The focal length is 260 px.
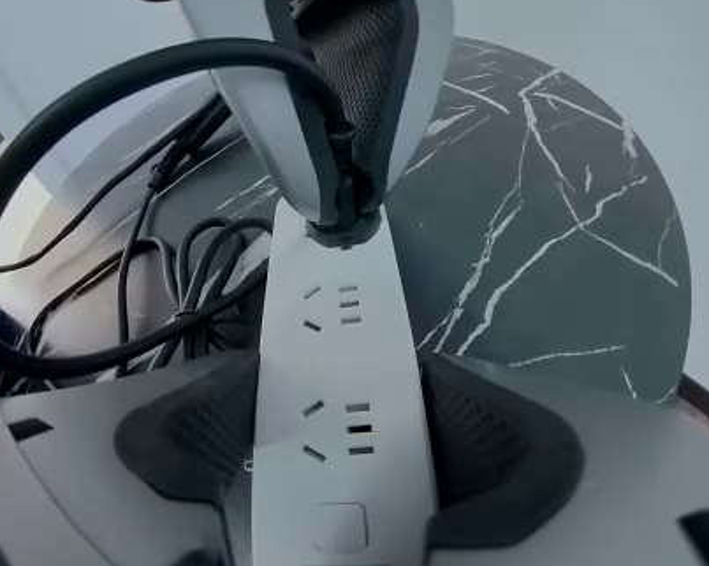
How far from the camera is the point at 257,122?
64 mm

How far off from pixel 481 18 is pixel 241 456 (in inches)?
24.27

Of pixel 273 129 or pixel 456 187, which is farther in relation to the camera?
pixel 456 187

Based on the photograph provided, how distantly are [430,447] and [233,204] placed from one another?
0.604 feet

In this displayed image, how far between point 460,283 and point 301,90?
11.2 cm

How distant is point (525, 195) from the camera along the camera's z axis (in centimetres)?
15.0

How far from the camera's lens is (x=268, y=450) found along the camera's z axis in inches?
3.14

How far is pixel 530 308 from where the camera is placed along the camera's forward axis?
0.120 metres

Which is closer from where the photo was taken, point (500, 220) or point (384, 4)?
point (384, 4)

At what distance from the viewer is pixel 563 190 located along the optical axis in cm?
14.7

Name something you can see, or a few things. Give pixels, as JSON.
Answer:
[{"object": "cord", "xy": [14, 155]}]

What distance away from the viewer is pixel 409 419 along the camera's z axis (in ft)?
0.266

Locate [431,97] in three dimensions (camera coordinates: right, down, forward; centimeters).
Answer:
(2.9, -6.6, 8.0)

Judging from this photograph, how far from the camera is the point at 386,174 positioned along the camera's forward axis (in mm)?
91

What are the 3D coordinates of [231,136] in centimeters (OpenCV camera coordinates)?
(-12.6, -14.3, 22.4)

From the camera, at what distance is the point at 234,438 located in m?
0.075

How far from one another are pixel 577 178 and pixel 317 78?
0.197 meters

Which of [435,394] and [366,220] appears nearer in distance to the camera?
[435,394]
